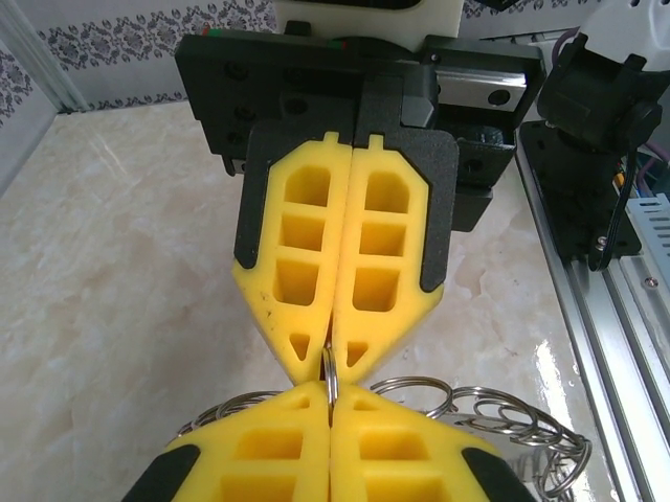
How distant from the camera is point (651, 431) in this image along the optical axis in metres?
0.298

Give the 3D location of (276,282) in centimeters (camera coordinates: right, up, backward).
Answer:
(-1.3, -0.7, -10.1)

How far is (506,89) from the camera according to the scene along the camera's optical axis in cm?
11.9

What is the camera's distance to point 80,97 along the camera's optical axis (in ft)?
2.477

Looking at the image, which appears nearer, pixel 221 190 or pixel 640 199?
pixel 640 199

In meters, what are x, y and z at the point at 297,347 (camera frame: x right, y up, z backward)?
(-0.007, -0.022, -0.098)

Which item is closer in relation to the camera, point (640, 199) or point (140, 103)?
point (640, 199)

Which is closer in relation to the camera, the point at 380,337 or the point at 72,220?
the point at 380,337

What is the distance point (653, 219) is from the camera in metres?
0.401

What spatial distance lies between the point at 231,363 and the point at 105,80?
62.1 cm

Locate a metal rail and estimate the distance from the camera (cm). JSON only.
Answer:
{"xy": [619, 314], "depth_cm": 35.3}

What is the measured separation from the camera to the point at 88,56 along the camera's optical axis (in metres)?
0.695

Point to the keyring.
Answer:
(492, 417)

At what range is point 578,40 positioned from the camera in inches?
12.83

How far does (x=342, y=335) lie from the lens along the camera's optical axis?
0.096 meters

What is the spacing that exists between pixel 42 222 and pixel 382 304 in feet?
1.939

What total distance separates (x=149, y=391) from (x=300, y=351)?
338 mm

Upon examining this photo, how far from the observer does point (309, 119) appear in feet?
0.355
